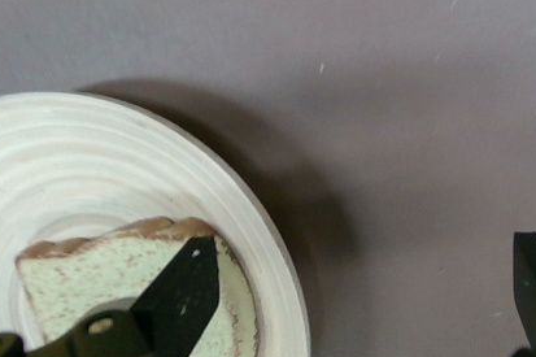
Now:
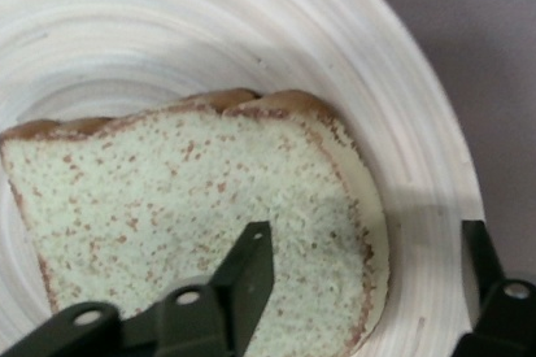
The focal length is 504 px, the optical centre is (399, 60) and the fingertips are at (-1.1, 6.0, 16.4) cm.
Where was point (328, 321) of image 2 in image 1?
out of view
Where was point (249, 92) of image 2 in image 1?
[167, 220]
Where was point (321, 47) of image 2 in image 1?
[202, 194]
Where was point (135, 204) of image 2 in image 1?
[100, 295]
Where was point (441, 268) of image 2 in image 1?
[284, 326]
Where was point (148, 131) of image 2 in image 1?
[105, 250]
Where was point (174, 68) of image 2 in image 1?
[122, 205]
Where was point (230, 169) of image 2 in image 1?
[154, 272]
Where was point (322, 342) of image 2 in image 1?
out of view
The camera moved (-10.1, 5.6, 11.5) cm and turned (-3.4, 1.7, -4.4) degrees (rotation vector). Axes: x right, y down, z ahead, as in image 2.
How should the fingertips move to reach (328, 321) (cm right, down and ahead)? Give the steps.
In image 1: out of view, so can't triangulate
Depth by eye ≈ 18.4 cm
Right of the camera = (x - centre x) * depth / focal length = (328 - 399) * 18.4 / 504 = -2.6 cm
Down from the camera = (y - centre y) * depth / focal length = (321 - 60) * 18.4 / 504 = 9.5 cm
From the fingertips = (right, down, depth) - fingertips = (-2.6, 9.5, 18.4) - (-1.1, 6.0, 16.4) = (-1.5, 3.5, 2.0) cm
Is that point where the fingertips would close? no
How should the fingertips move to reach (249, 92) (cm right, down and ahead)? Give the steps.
In image 1: (167, 220)
Lens distortion: small
Corrected for the turn = (167, 220) rotated by (3.4, -1.7, 4.4) degrees = (142, 171)
Disparity in x = 142 - 249 = -107 px
Pixels from centre = 142 - 399 = -257 px
Depth = (focal length * move right - pixels from centre * move ahead) / disparity = (504 * (-10.1) - (-257) * 11.5) / (-107) = (-5090.4 - (-2955.5)) / (-107) = -2134.9 / (-107) = 20.0 cm
Right of the camera = (x - centre x) * depth / focal length = (249 - 399) * 20.0 / 504 = -6.0 cm
Down from the camera = (y - centre y) * depth / focal length = (92 - 60) * 20.0 / 504 = 1.3 cm
From the fingertips = (right, down, depth) - fingertips = (-6.0, 1.3, 20.0) - (-1.1, 6.0, 16.4) = (-4.9, -4.7, 3.6) cm
Is that point where the fingertips would close? no
